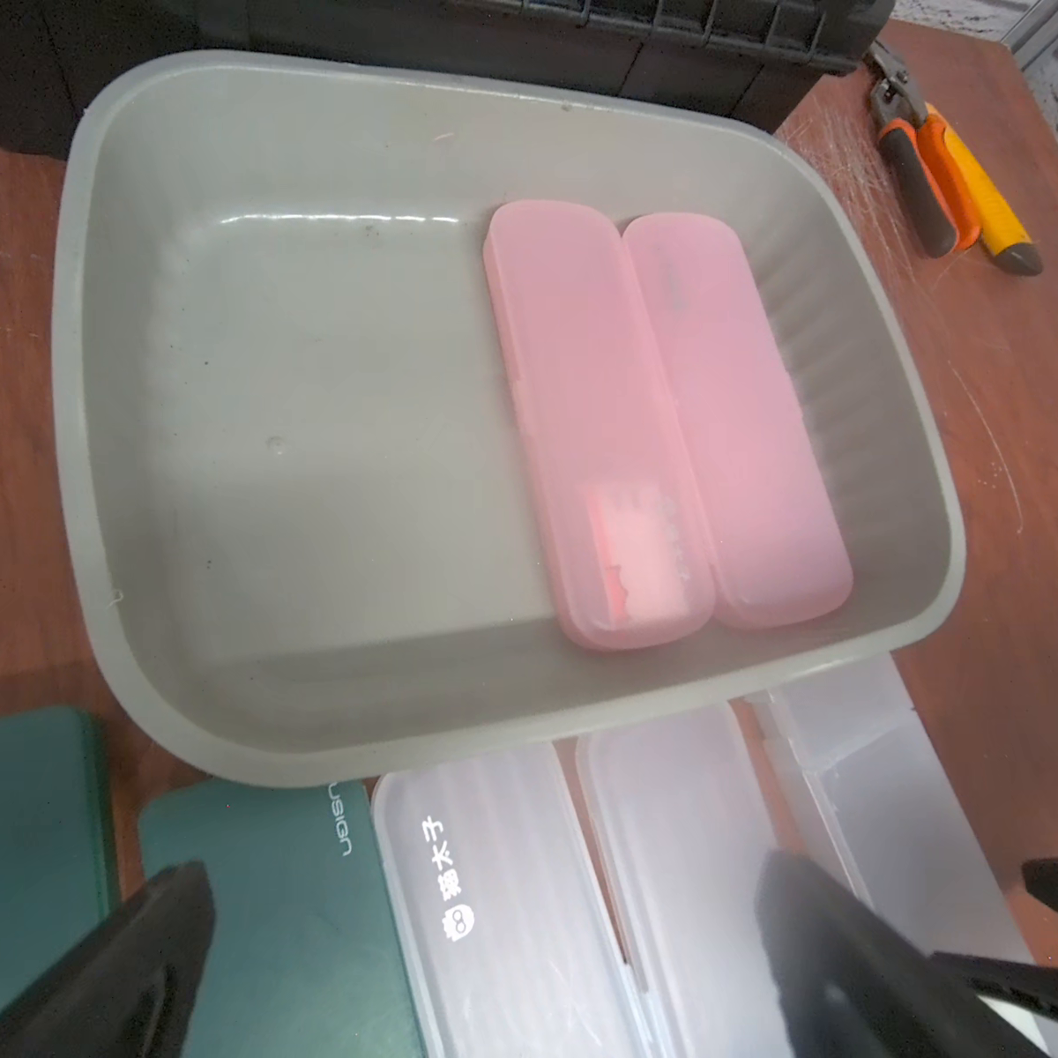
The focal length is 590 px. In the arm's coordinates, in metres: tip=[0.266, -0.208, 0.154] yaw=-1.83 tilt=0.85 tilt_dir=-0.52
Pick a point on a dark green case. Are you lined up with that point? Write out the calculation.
Dark green case: at (306, 982)
Where the gripper would land, going straight down: (393, 821)
Error right in the picture ≈ -0.025 m
Error up in the picture ≈ -0.042 m
Picture right, in the arm's axes = (cos(yaw), sin(yaw)) = (cos(-1.83), sin(-1.83)) = (-0.256, -0.967)
Picture up, in the arm's axes = (-sin(yaw), cos(yaw)) = (0.967, -0.256)
Move = error right × picture right + error up × picture up = -0.025 × (-0.256, -0.967) + (-0.042) × (0.967, -0.256) = (-0.034, 0.035) m
New position = tip + move = (0.266, -0.208) + (-0.034, 0.035) = (0.232, -0.173) m
Distance to move = √((-0.034)² + 0.035²) = 0.049 m
Lined up (within 0.02 m)? 0.049 ≥ 0.02, so no
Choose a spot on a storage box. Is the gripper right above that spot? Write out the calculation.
Storage box: at (324, 629)
Where the gripper would land, going straight down: (393, 821)
Error right in the picture ≈ -0.030 m
Error up in the picture ≈ 0.065 m
Picture right, in the arm's axes = (cos(yaw), sin(yaw)) = (cos(-1.83), sin(-1.83)) = (-0.256, -0.967)
Picture up, in the arm's axes = (-sin(yaw), cos(yaw)) = (0.967, -0.256)
Move = error right × picture right + error up × picture up = -0.030 × (-0.256, -0.967) + 0.065 × (0.967, -0.256) = (0.071, 0.012) m
New position = tip + move = (0.266, -0.208) + (0.071, 0.012) = (0.337, -0.196) m
Distance to move = √(0.071² + 0.012²) = 0.072 m
Lined up (within 0.02 m)? 0.072 ≥ 0.02, so no
